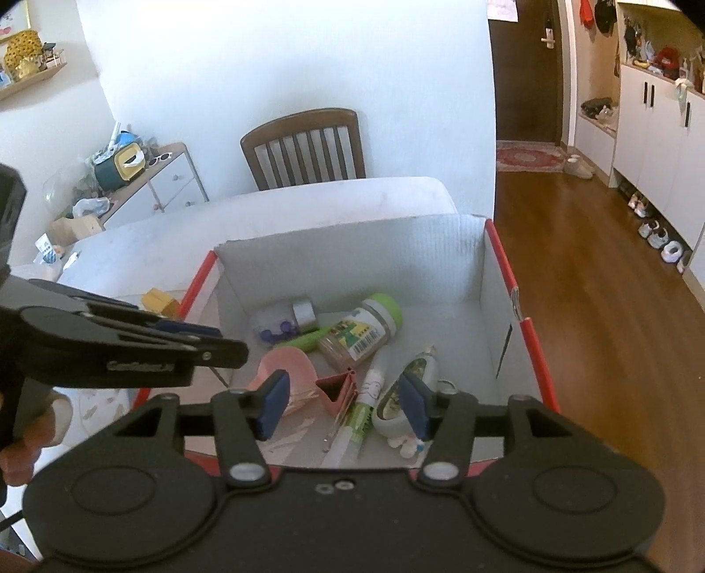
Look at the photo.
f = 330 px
[request] What distance separates the point at [364, 146] from the camera? Report lengths in millimeters.
[reply] 1199 mm
[request] Straight-line distance, the point at [587, 299] to the point at [450, 391]? Report lengths in millimeters.
[reply] 1369 mm
[request] What is the distance between the point at [506, 89] and the point at [418, 300], measured point to point? Report lengths in millimeters.
[reply] 2718 mm
[request] Range to the point at [186, 371]? Report lengths in millimeters.
[reply] 141 mm
[request] Now determine: the point at [418, 300] or the point at [484, 138], which is farther from the camera?
[reply] the point at [484, 138]
[request] Which is the closer of the two, the point at [587, 299] or the point at [506, 89]?
[reply] the point at [587, 299]
